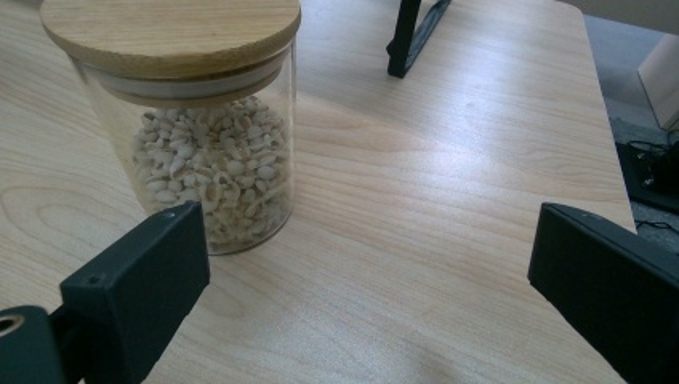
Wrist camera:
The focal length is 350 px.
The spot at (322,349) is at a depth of 124 millimetres.
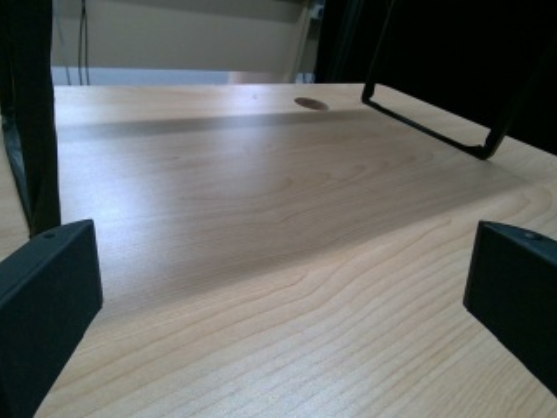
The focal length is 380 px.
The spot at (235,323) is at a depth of 176 millimetres.
